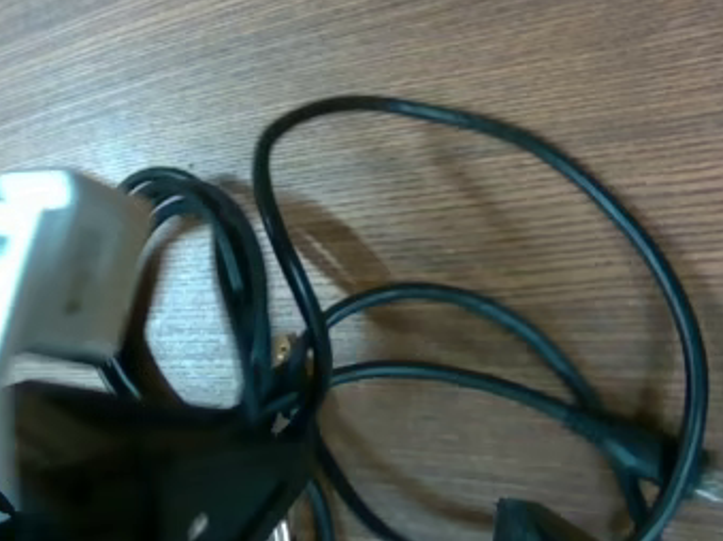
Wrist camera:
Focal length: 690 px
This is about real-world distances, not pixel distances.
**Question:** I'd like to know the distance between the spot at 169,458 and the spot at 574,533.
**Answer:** 9.9 cm

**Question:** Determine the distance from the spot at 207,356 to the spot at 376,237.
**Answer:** 8.6 cm

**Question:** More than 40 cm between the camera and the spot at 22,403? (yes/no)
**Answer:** no

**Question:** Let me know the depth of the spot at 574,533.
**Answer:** 8.5 cm

